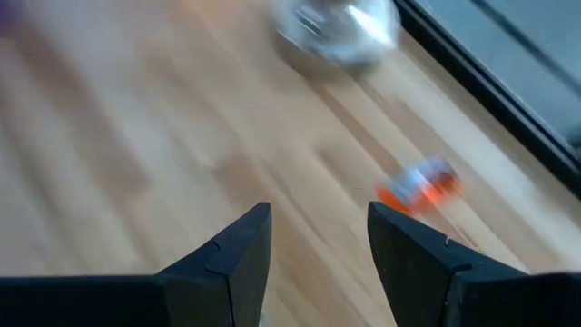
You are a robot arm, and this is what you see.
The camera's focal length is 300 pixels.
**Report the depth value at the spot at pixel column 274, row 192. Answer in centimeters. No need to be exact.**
28 centimeters

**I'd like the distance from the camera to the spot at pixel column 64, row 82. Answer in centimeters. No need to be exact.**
29 centimeters

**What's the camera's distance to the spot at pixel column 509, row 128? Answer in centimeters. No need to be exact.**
32 centimeters

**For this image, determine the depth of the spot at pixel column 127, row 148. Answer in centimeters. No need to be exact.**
28 centimeters

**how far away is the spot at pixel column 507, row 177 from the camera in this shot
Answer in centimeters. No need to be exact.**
30 centimeters

